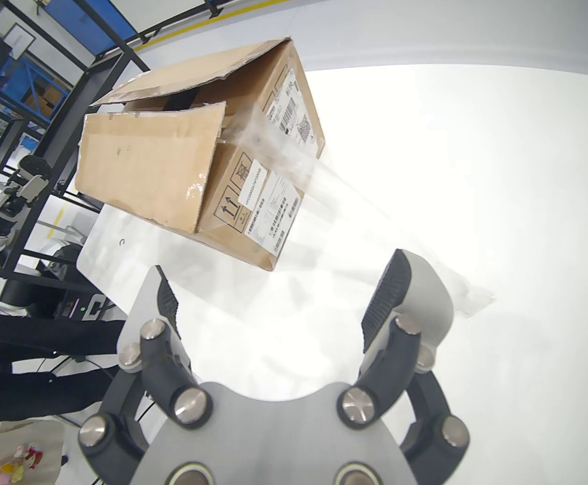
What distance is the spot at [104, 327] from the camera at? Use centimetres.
Roughly 87.4 centimetres from the viewpoint.
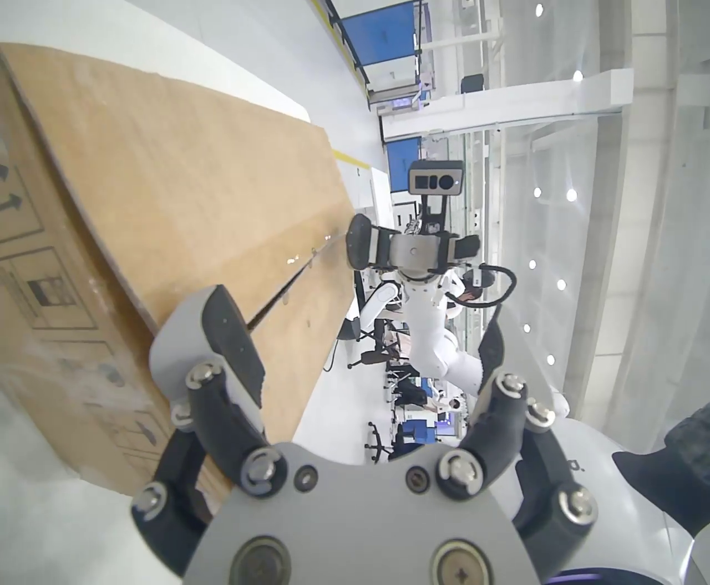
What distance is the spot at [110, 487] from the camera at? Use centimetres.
Roughly 16.7 centimetres from the viewpoint.
